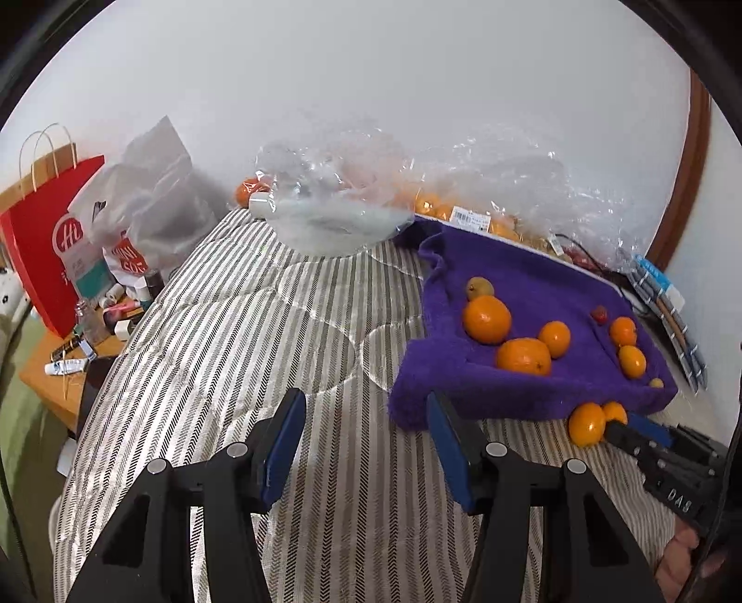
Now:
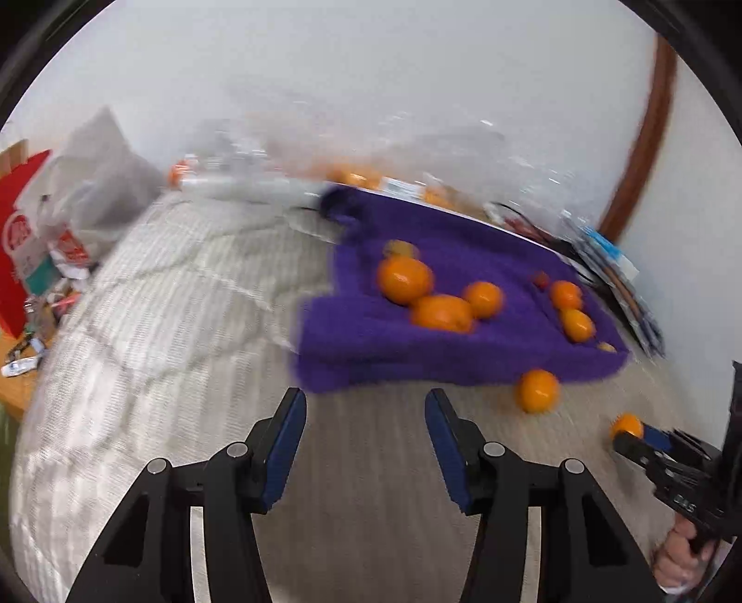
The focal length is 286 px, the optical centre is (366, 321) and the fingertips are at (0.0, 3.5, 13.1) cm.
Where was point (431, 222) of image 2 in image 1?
[503, 257]
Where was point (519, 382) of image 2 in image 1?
[570, 415]
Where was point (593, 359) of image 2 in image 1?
[645, 395]
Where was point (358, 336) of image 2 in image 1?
[449, 378]
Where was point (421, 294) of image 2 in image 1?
[502, 334]
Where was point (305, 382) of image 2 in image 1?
[398, 422]
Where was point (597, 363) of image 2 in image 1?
[648, 399]
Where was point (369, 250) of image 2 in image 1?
[449, 286]
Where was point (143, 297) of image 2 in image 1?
[218, 320]
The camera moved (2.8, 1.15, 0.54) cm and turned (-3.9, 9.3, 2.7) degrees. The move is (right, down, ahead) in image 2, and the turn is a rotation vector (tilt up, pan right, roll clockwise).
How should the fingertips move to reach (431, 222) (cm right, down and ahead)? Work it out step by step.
Match in image 1: (503, 257)
Lens distortion: too large to triangulate
Depth by eye ≈ 31.6 cm
Right of the camera ≈ 7.7 cm
Down from the camera ≈ -11.6 cm
Offset = (right, down, depth) - fingertips = (7.7, -11.6, 31.6) - (0.0, 3.5, 13.1) = (7.7, -15.1, 18.5) cm
Is that point where the fingertips would close? no
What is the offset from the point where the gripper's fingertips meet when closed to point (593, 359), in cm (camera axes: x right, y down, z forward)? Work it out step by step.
Match in image 1: (645, 395)
Lens distortion: too large to triangulate
Depth by eye ≈ 20.1 cm
Right of the camera ≈ 21.0 cm
Down from the camera ≈ 3.5 cm
Offset = (right, down, depth) - fingertips = (21.0, 3.5, 20.1) - (0.0, 3.5, 13.1) = (21.0, 0.0, 7.0) cm
Is that point where the fingertips would close? no
